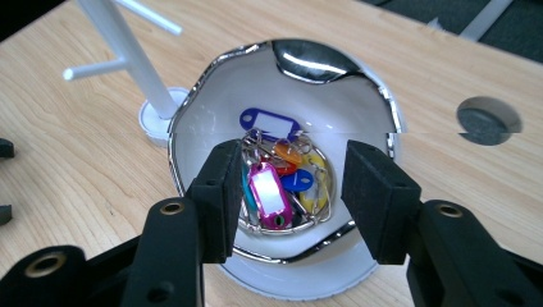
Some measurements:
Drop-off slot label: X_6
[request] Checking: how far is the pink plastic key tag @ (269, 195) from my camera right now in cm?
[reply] 18.2 cm.
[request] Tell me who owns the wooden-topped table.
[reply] Can't tell from the photo.
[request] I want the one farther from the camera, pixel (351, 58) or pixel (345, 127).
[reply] Pixel (345, 127).
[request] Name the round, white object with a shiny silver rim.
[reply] It is a bowl.
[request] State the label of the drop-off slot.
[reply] X_6
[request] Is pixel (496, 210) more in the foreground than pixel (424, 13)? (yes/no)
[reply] Yes.
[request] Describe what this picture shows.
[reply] A black two-fingered gripper is positioned over a white bowl with a silver rim that holds colorful key tags, next to a white stand with pegs on a light wooden table.
